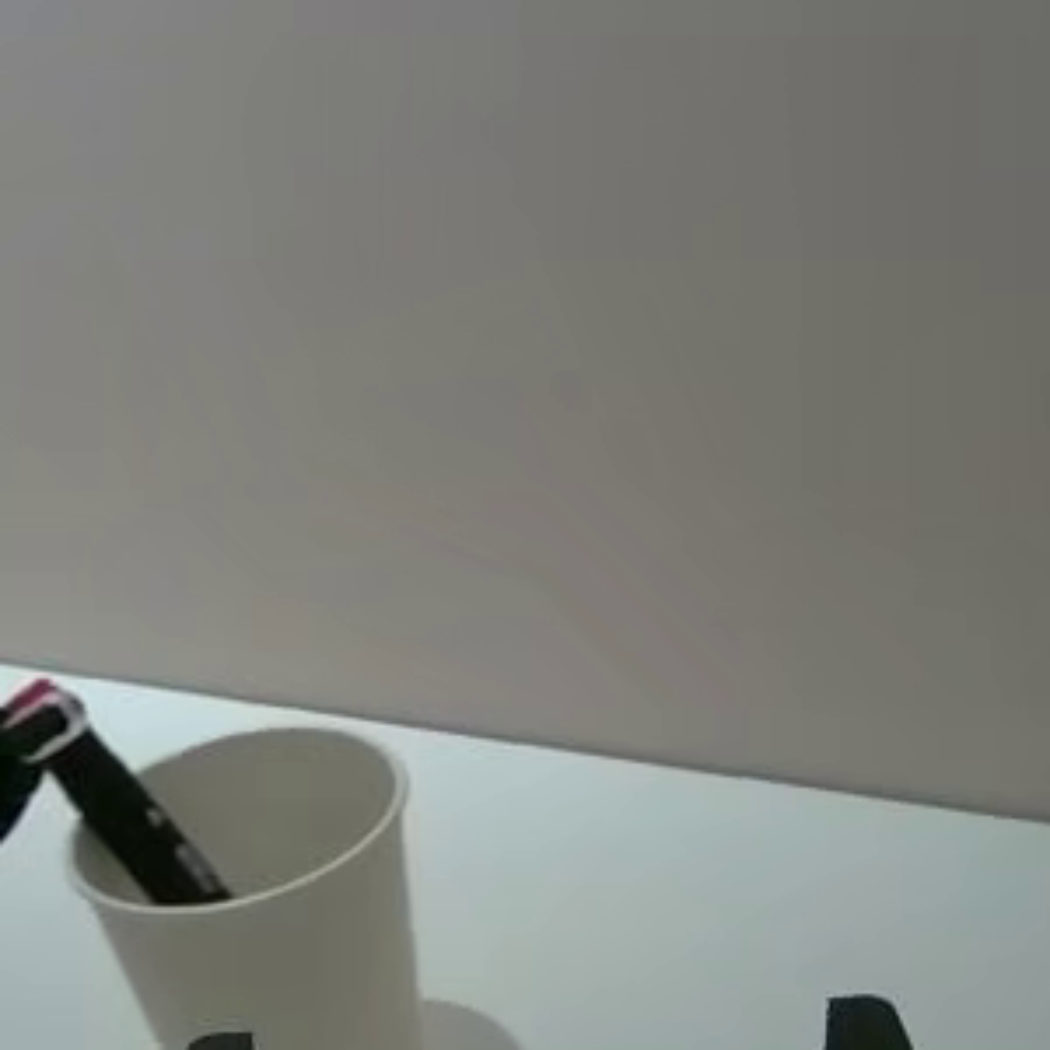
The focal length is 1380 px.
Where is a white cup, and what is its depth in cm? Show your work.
Position in the image: (302, 964)
Opposite edges: (151, 1031), (403, 900)
Apparent size = sqrt((403 - 151)^2 + (1031 - 900)^2) = 284 px
True size ≈ 7.2 cm
Distance from the camera = focal length * true size / apparent size = 1380 * 7.2 / 284 = 35.0 cm
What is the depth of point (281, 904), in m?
0.326
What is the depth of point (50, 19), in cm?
55.4
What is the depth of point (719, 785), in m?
0.560
